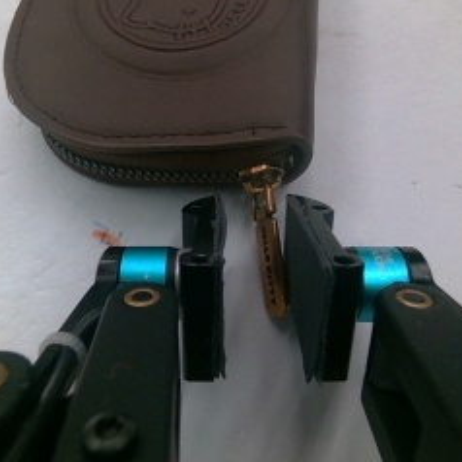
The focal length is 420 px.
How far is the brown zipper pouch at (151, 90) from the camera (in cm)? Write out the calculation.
Physical span ≈ 7.8 cm
Edges: (8, 90), (311, 90)
Apparent span = 311 - 8 = 303 px
Depth = focal length · physical span / apparent span = 420 · 7.8 / 303 = 10.8 cm
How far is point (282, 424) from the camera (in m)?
0.10
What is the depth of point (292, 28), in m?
0.11
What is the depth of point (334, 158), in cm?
12.6
